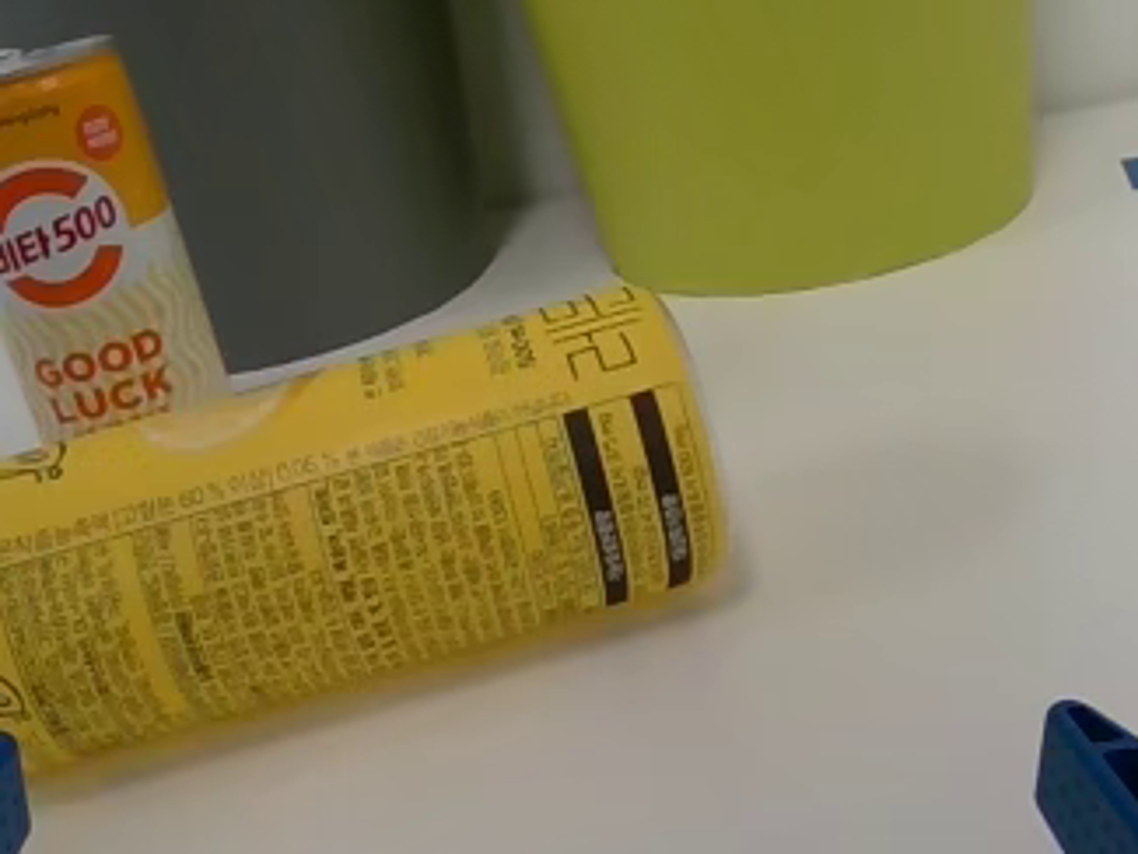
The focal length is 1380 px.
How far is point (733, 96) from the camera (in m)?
0.424
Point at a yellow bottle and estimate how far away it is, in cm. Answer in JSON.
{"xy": [295, 568], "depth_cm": 25.6}
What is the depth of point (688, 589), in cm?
29.4
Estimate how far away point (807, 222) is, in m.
0.437
